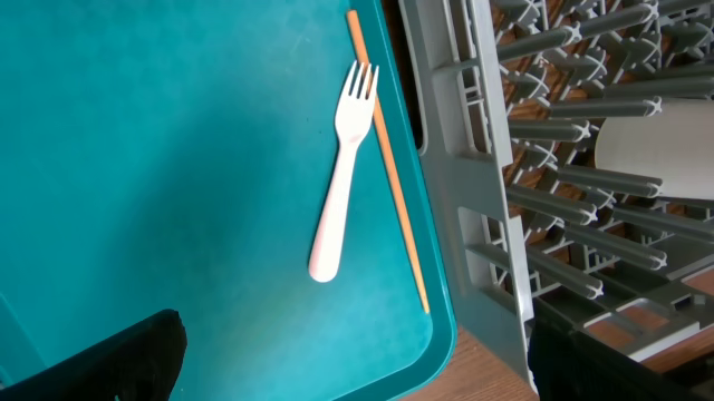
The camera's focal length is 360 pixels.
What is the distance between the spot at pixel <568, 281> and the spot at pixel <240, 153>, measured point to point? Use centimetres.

About 24.4 cm.

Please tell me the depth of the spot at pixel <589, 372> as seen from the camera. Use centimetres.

Depth: 7.2 cm.

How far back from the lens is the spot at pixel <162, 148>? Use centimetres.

Maybe 23.5 cm.

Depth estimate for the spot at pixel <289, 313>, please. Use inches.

11.0 in or so.

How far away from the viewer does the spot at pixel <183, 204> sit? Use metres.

The spot at pixel <183, 204> sits about 0.245 m away.

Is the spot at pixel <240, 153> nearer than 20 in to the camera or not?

Yes

